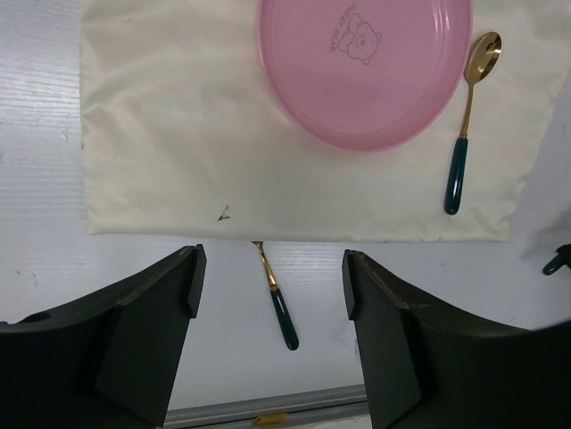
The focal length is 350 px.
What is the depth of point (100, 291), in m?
0.096
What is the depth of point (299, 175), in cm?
33.3
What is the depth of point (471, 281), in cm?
44.5
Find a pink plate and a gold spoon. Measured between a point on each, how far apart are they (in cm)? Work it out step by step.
Pink plate: pixel (363, 71), depth ≈ 32.1 cm
Gold spoon: pixel (486, 51), depth ≈ 34.0 cm
Offset across the image ≈ 12.9 cm
Depth offset = 34.0 - 32.1 = 1.9 cm
Distance = sqrt(offset across the image^2 + depth offset^2) = sqrt(12.9^2 + 1.9^2) = 13.0 cm
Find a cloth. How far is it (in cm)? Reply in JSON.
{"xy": [194, 154], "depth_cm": 30.2}
